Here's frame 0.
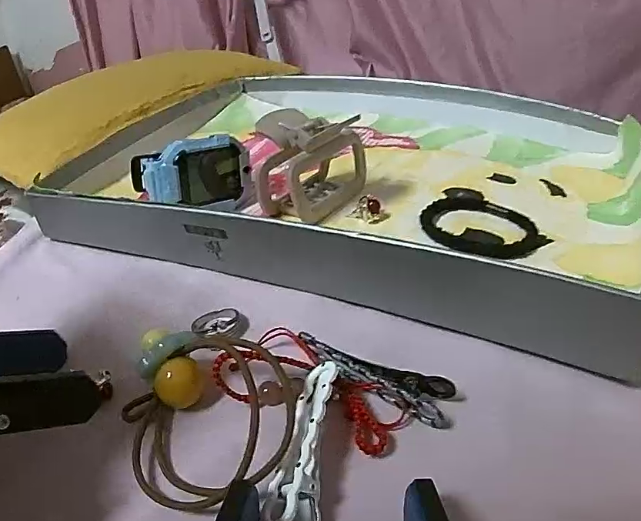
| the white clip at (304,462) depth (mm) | 121 |
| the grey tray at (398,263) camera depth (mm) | 162 |
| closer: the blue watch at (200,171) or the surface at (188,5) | blue watch at (200,171) |
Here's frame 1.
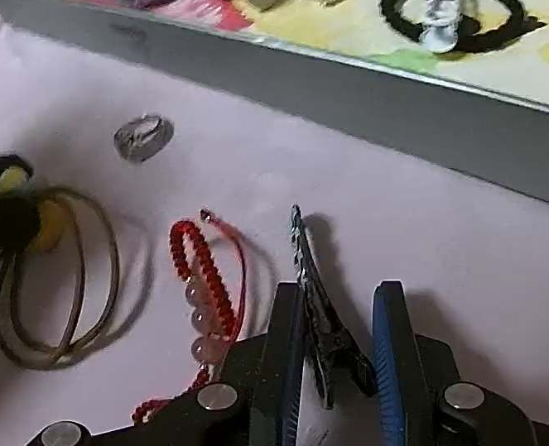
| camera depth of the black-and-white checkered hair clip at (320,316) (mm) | 127 |
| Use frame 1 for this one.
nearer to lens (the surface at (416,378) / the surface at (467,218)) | surface at (416,378) |
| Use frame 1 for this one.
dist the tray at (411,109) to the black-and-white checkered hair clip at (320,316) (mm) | 60 |
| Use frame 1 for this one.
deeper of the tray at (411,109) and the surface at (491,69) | surface at (491,69) |
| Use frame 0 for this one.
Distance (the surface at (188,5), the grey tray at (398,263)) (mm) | 1665 |
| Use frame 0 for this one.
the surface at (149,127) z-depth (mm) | 363 |
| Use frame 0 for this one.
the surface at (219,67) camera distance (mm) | 815 |
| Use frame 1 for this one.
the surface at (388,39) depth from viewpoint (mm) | 178 |
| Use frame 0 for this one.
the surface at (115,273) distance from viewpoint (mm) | 236 |
